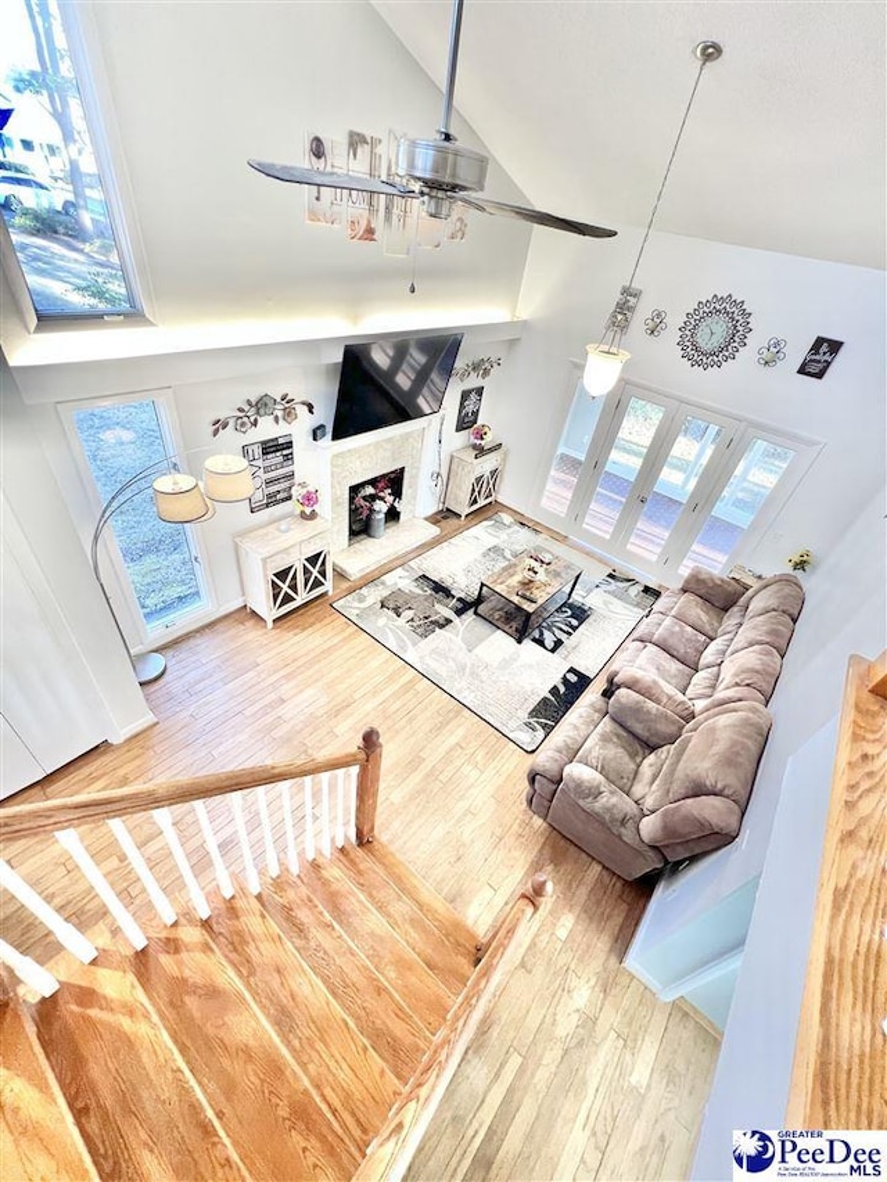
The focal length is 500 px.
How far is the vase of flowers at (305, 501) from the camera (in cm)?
455.9
